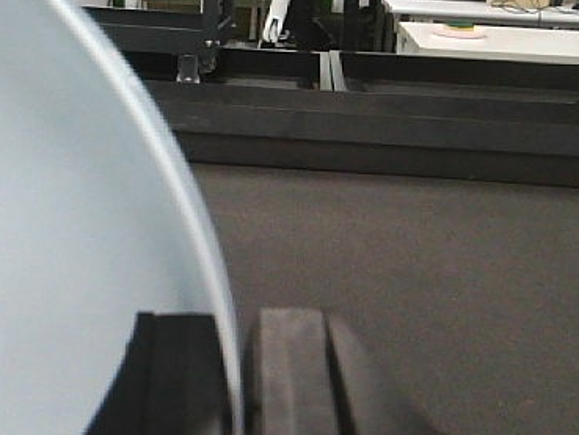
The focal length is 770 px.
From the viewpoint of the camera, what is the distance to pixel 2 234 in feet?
0.516

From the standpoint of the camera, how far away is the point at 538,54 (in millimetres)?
2089

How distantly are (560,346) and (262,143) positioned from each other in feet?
1.572

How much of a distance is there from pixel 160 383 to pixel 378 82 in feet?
6.060

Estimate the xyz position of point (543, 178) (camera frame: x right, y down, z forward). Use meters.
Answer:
(0.319, -0.051, 1.010)

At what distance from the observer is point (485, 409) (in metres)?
0.565

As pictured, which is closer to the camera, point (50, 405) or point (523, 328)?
point (50, 405)

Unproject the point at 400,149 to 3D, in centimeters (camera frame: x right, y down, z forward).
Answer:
(14.2, -8.7, 100.2)

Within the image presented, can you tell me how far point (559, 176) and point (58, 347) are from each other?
937 mm

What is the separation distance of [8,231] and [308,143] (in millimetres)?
858

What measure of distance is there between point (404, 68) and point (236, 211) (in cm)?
116.7

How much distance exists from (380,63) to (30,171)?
1.790 m

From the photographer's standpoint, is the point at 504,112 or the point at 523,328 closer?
the point at 523,328

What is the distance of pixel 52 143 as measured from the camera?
0.475ft

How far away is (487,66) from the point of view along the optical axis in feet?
6.409

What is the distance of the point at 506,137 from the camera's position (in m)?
0.983

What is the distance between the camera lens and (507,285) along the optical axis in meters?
0.748

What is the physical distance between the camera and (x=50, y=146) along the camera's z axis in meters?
0.146

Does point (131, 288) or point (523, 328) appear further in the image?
point (523, 328)

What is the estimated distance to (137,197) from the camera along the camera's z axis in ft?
0.427

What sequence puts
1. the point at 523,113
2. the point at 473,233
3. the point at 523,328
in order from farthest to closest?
the point at 523,113 → the point at 473,233 → the point at 523,328

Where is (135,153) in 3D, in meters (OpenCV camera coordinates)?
(-0.024, -0.010, 0.120)

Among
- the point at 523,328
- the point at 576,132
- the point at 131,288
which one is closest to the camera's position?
the point at 131,288
